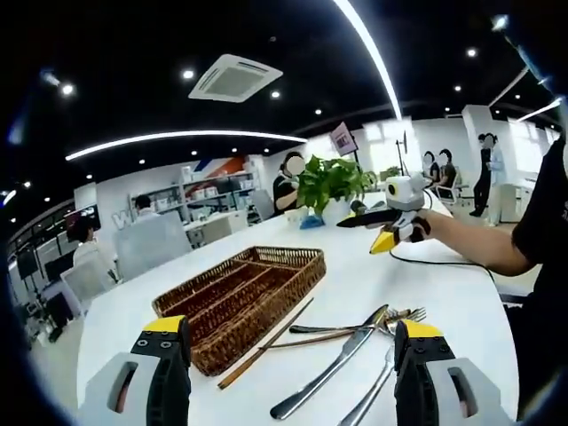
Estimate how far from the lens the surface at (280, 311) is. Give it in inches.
The depth is 12 in.

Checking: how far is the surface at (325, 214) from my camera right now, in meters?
The camera is 0.80 m from the surface at (325, 214).

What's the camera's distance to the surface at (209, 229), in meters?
3.03 m from the camera.

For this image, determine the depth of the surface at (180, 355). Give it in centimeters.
Approximately 6 cm.

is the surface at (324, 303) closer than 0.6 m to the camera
yes

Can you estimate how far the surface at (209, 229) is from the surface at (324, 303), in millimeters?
~3092 mm

